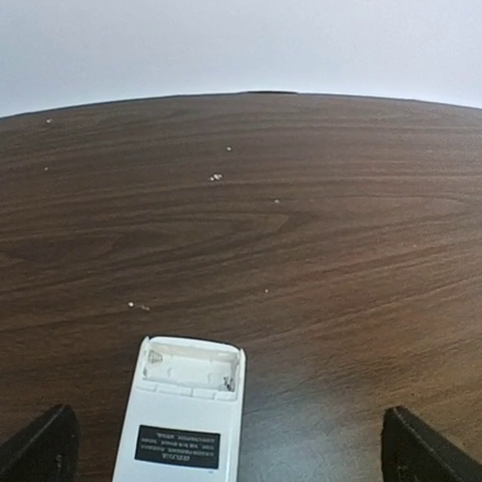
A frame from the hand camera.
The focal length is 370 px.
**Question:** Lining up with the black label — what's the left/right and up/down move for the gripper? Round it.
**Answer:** 0.03 metres to the left, 0.05 metres down.

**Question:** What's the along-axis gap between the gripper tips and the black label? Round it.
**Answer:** 0.03 metres.

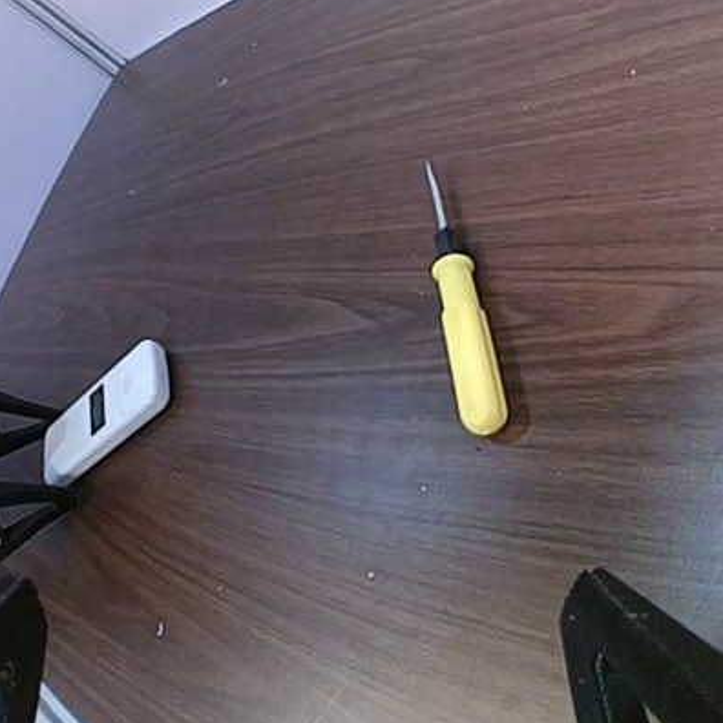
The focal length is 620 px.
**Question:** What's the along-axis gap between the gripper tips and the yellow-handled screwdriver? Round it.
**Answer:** 0.12 metres.

